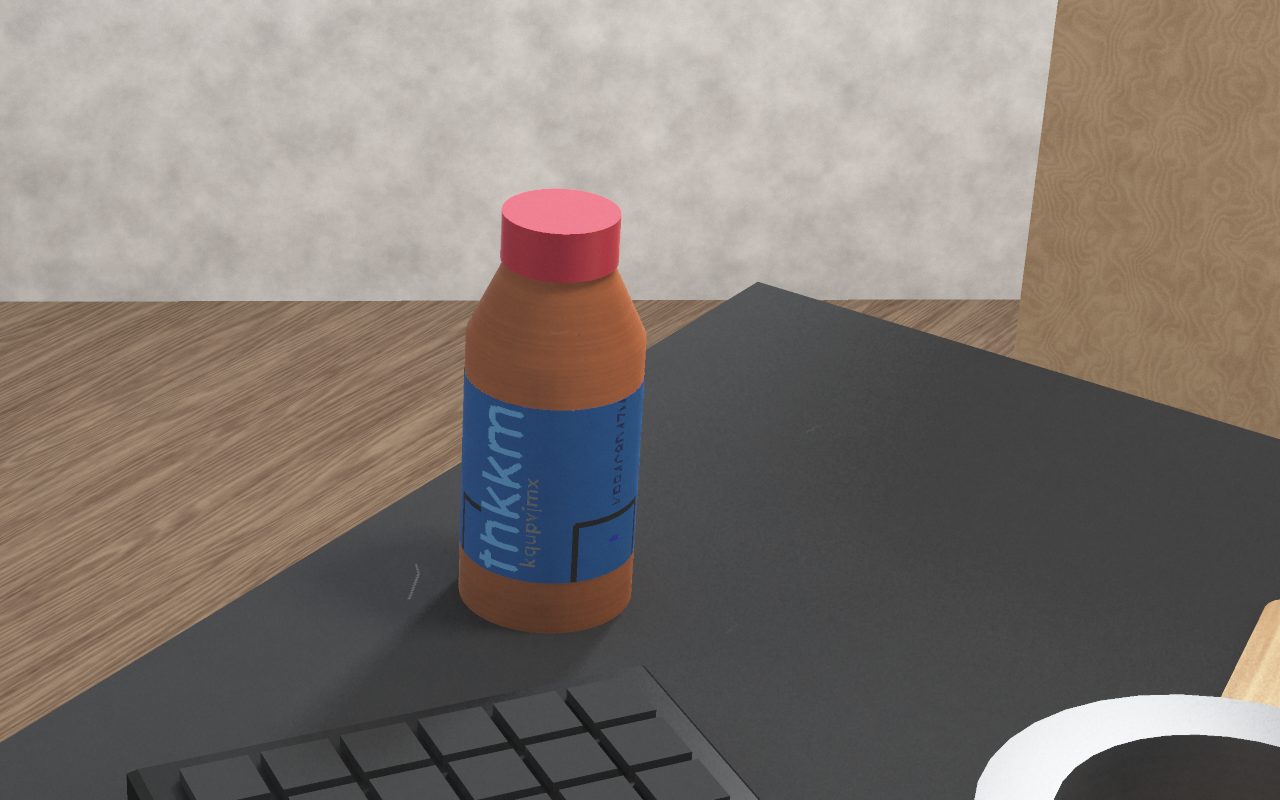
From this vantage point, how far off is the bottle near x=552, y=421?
approx. 67.7cm

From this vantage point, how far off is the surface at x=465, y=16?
approx. 290.4cm

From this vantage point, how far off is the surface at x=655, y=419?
approx. 81.9cm

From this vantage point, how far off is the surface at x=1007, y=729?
approx. 67.5cm

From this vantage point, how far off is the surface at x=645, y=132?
approx. 298.9cm

